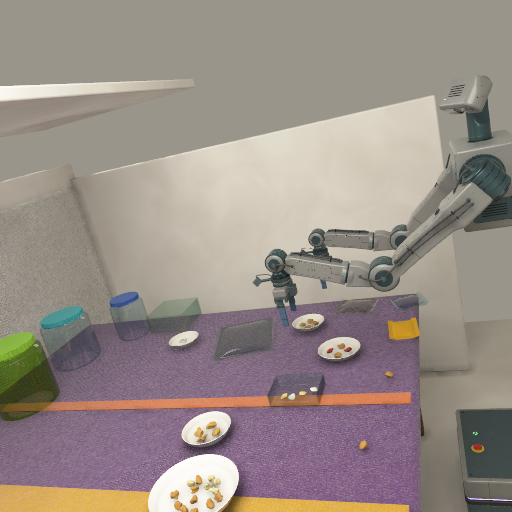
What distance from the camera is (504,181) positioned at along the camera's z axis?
4.547 feet

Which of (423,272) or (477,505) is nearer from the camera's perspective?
(477,505)

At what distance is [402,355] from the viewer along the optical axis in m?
1.83

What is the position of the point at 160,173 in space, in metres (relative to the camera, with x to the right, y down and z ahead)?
(-0.598, -0.517, 3.050)

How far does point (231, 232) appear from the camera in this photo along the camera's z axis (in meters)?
3.04

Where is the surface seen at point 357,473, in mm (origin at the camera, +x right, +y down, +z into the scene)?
(276, 592, 1325)

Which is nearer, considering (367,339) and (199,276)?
(367,339)

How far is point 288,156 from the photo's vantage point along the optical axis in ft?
9.10

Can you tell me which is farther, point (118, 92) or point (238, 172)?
point (238, 172)

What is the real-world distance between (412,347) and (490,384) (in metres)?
1.18

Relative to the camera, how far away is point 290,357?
6.612 ft

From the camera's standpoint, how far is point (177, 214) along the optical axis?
122.62 inches

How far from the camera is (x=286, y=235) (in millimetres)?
2943

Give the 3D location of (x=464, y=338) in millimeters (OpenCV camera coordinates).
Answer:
(1214, 480, 2836)

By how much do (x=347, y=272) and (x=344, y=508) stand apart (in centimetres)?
69.3

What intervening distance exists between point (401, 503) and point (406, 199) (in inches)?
70.49

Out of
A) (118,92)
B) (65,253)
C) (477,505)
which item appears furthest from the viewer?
(65,253)

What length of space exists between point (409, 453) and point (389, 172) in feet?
5.45

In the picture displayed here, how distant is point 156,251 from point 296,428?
195.6cm

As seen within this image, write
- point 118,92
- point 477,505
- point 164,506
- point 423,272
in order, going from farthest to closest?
point 423,272, point 118,92, point 477,505, point 164,506

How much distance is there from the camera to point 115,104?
2.68 metres

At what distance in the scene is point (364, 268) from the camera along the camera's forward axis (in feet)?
5.17

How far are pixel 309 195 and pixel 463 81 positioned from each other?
1336mm
